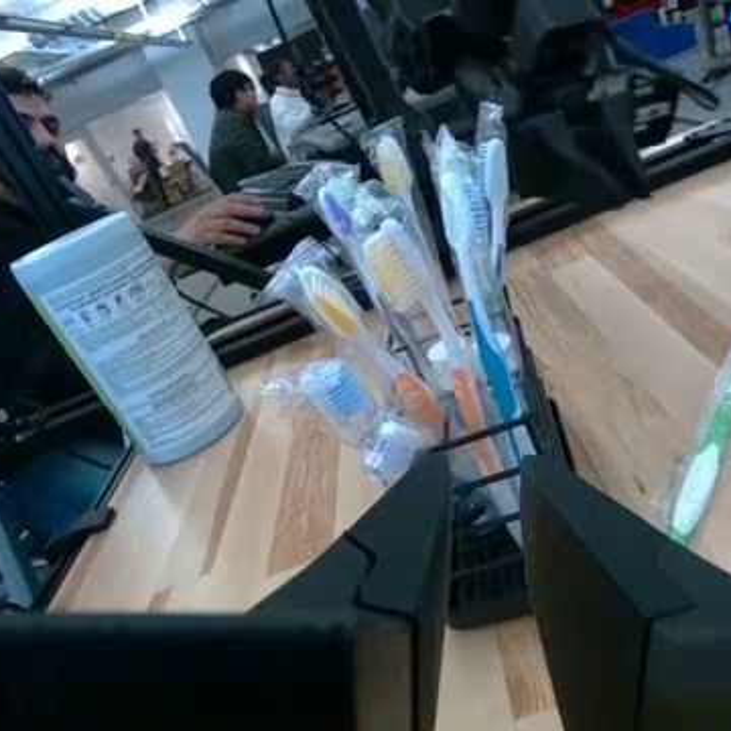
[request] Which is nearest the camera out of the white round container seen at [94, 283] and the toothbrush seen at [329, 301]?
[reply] It looks like the toothbrush is nearer.
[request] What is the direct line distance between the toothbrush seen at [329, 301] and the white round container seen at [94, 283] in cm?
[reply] Somewhere around 39.0 centimetres.
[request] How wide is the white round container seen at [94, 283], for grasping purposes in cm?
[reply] I'd say 10.1 centimetres.
